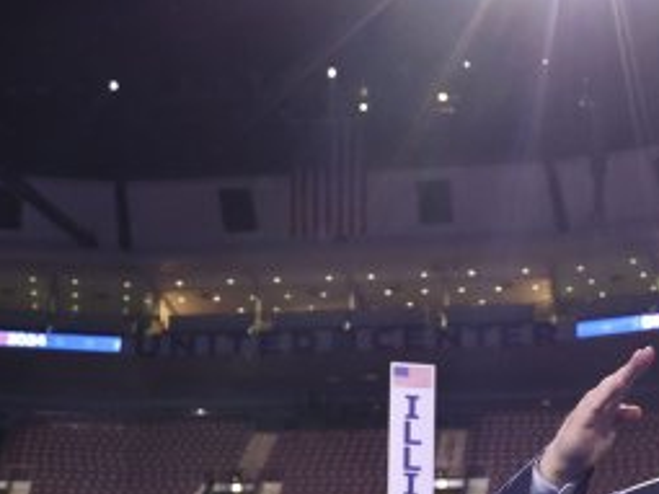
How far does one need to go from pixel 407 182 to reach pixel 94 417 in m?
10.6

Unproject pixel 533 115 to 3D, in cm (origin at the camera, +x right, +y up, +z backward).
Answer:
(489, 314, -3728)

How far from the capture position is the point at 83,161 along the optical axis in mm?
39017

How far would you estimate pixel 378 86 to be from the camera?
35.3 m

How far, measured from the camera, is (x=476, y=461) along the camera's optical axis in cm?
3798

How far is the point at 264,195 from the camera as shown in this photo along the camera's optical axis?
39988 millimetres

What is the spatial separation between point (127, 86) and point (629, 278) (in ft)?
47.0

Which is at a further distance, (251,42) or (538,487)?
(251,42)

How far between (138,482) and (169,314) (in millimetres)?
5360

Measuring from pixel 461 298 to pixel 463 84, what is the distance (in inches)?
298

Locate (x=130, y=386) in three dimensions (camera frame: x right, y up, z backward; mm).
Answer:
(-5417, -3789, -40513)

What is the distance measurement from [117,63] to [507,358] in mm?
12978

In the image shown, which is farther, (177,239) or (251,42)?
(177,239)

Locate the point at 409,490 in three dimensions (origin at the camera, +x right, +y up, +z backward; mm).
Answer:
(412, -1256, -7742)

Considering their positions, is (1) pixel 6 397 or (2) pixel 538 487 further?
(1) pixel 6 397

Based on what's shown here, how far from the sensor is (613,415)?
257cm

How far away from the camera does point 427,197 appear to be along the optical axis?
3993cm

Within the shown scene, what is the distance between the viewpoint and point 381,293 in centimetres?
4150

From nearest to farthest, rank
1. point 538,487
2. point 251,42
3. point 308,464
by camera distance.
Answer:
point 538,487 < point 251,42 < point 308,464

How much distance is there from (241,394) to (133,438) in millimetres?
3225

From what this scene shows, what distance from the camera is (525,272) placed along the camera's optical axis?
40597mm

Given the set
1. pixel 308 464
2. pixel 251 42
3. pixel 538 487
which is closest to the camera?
pixel 538 487

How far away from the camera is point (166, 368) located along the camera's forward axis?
39450 mm
